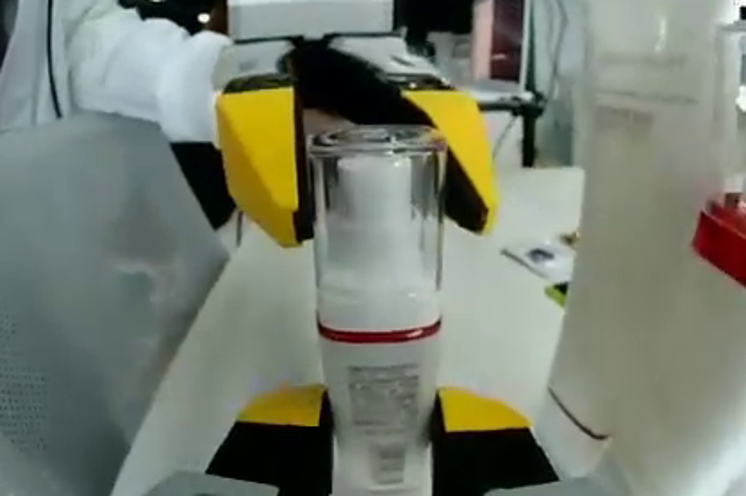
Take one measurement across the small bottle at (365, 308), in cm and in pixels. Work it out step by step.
True span ≈ 2.7 cm
Opposite edges: (318, 308), (439, 308)
Span in the image = 439 - 318 = 121 px
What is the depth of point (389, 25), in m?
0.16
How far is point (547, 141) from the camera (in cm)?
387.7
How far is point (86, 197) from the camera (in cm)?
21.7
